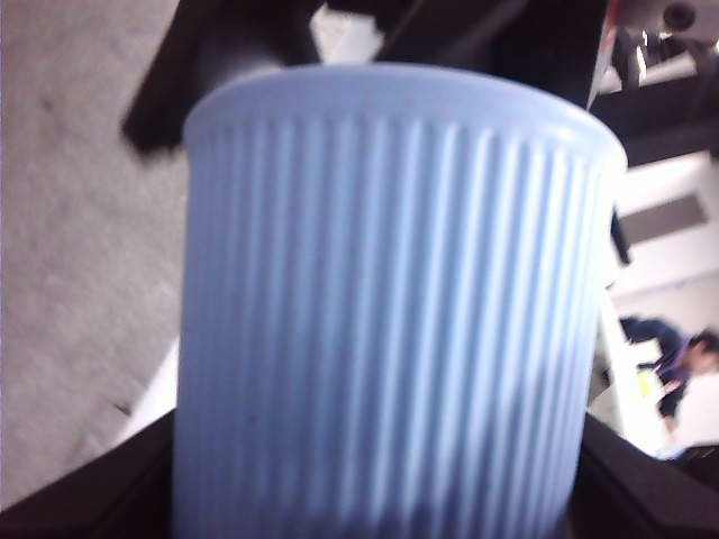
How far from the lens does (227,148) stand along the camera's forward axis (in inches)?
2.67

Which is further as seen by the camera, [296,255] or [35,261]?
[35,261]

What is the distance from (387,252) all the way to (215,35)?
0.08 meters

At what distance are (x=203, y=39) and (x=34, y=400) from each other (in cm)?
18.5

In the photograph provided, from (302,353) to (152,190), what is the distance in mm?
282

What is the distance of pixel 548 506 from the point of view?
0.07 meters

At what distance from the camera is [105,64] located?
1.012 ft

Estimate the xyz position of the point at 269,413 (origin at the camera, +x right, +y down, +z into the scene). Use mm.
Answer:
(-13, 18, 64)

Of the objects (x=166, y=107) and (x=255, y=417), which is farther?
(x=166, y=107)

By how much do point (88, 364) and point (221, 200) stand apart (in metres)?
0.22

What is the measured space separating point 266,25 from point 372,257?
0.307ft

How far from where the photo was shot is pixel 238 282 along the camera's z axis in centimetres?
6.6

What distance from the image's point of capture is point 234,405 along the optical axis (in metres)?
0.07

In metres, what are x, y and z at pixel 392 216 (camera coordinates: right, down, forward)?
(0.002, -0.006, 0.061)

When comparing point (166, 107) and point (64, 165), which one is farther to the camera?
point (64, 165)

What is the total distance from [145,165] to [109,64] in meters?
0.07

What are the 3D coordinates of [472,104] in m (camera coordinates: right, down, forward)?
(0.012, -0.020, 0.061)

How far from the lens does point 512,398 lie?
0.07m

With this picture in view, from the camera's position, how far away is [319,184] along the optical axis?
6.2 centimetres

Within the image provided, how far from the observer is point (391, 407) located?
6.2cm

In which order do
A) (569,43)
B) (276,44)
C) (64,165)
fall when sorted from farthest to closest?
(64,165), (276,44), (569,43)

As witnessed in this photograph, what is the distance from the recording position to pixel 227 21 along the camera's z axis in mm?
116

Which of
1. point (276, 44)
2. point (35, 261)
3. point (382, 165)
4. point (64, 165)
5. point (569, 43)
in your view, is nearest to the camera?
point (382, 165)
